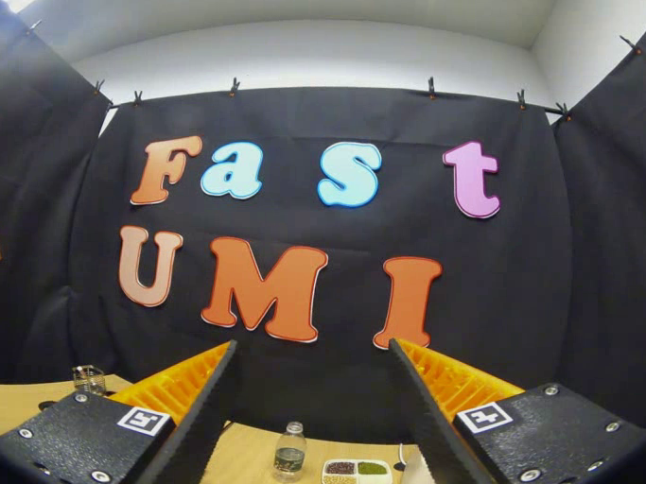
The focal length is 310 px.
point (349,261) observed depth = 726 mm
sensor-to-point (497,146) distance = 739 mm
deeper object, point (333,285) vs point (112,233) = Point (112,233)
depth to point (183,267) = 792 mm
depth at point (487,362) = 662 mm
estimated depth of point (360,352) = 700 mm
